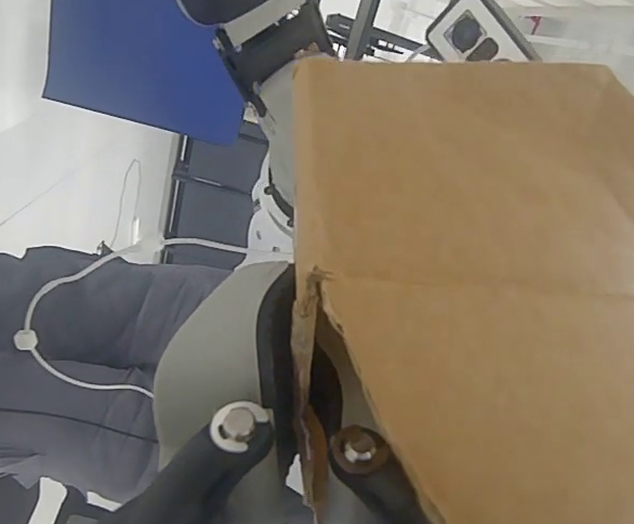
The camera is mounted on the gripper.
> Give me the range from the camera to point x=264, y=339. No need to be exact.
12 centimetres.
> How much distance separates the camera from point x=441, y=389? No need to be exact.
8 centimetres.
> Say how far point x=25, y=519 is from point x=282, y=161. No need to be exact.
158 centimetres.
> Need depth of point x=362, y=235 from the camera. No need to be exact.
10 centimetres.
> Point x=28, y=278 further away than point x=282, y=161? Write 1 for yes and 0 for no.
1
